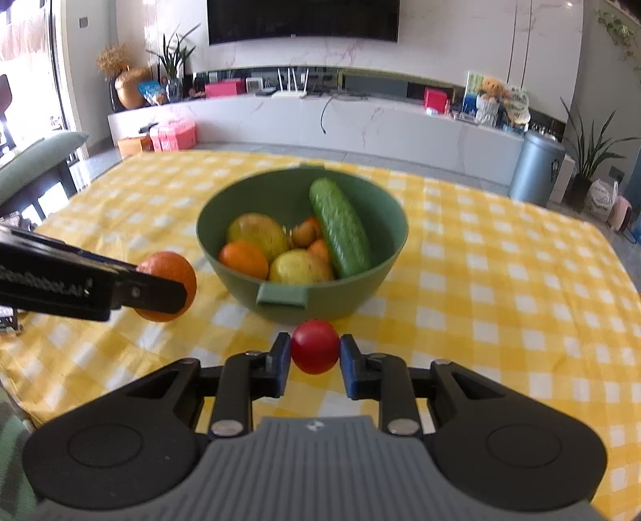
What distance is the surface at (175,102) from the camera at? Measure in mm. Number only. 1712
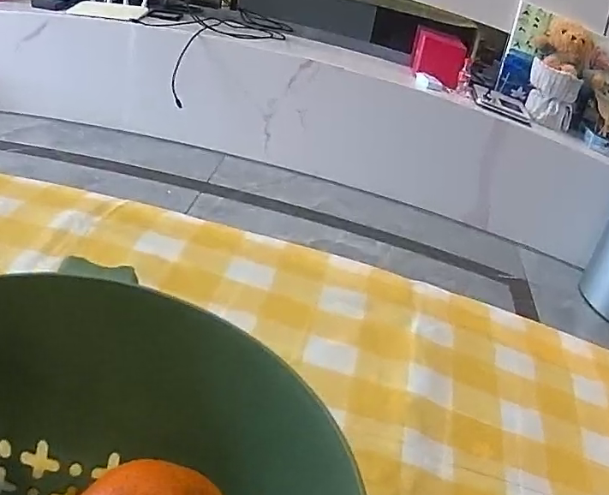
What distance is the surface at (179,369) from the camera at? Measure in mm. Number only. 236
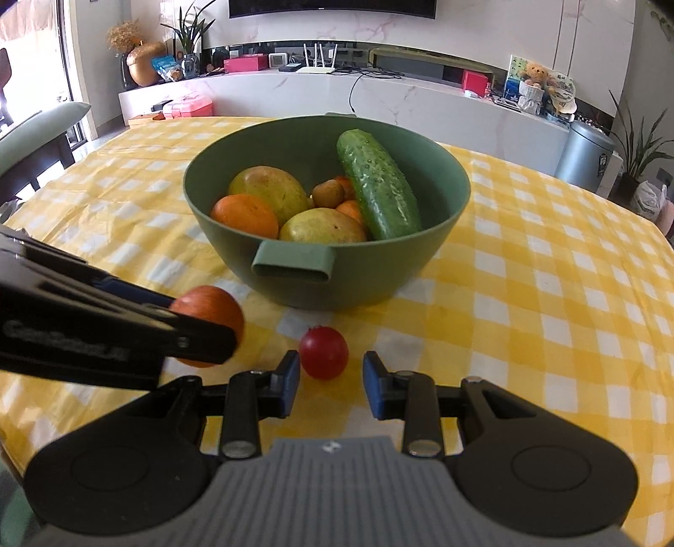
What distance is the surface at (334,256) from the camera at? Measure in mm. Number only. 136
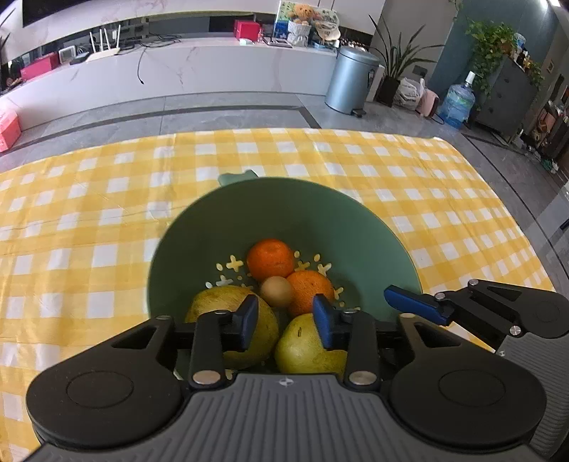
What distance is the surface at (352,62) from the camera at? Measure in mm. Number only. 1209
